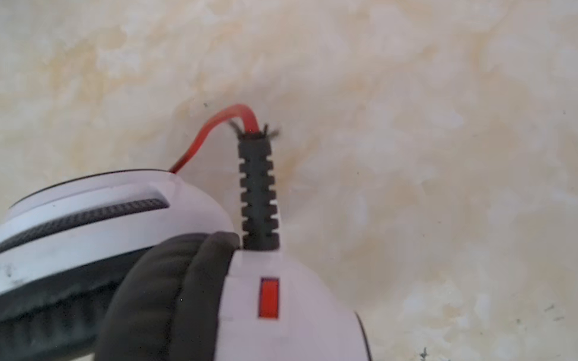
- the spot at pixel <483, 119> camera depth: 25.8 centimeters.
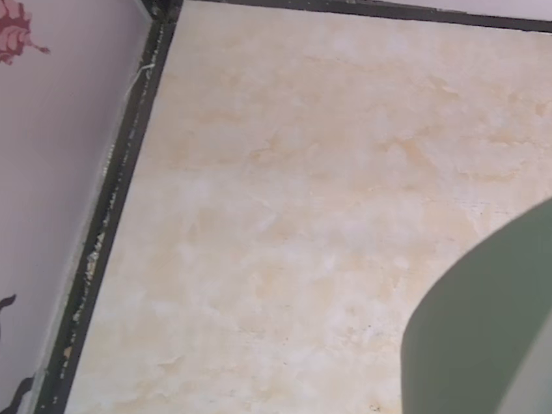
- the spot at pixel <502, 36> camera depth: 53.4 centimeters.
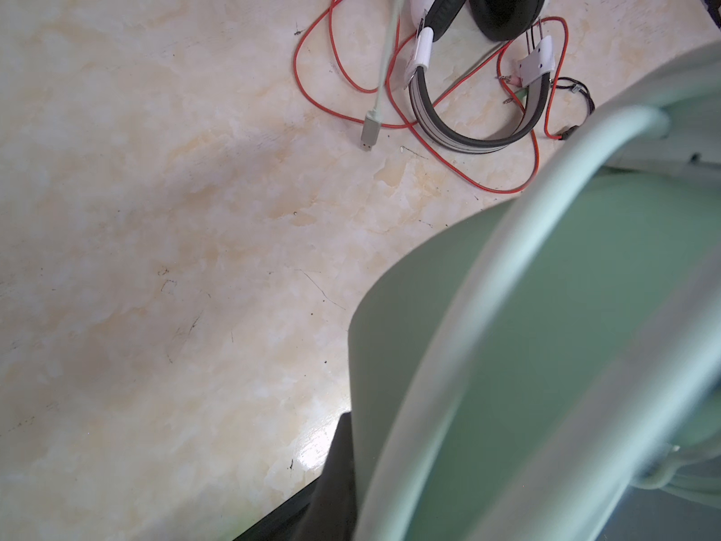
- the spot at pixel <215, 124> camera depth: 32.6 centimeters.
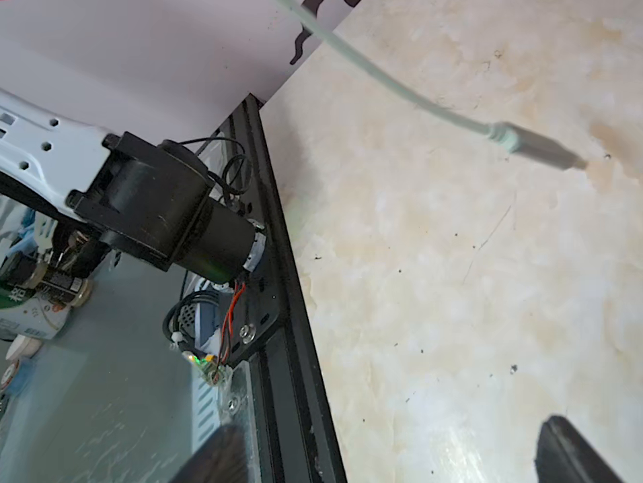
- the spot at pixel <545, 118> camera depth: 28.1 centimeters.
